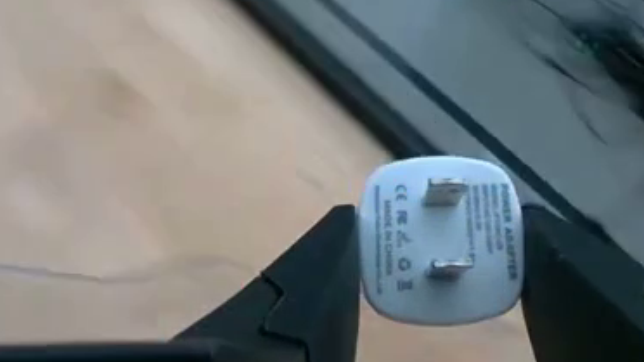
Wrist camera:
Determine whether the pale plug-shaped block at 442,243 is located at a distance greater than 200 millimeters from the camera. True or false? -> False.
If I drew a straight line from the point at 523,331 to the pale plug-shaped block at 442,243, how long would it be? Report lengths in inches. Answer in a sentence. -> A string stretched from the point at 523,331 to the pale plug-shaped block at 442,243 would measure 10.1 inches.
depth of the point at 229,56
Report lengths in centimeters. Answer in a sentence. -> The distance between the lens and the point at 229,56 is 39.4 centimeters.
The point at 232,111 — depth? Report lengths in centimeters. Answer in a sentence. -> The z-distance from the camera to the point at 232,111 is 36.4 centimeters.
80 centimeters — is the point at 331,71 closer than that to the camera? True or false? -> True.
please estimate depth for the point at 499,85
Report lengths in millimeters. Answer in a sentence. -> The distance from the camera to the point at 499,85 is 1907 millimeters.
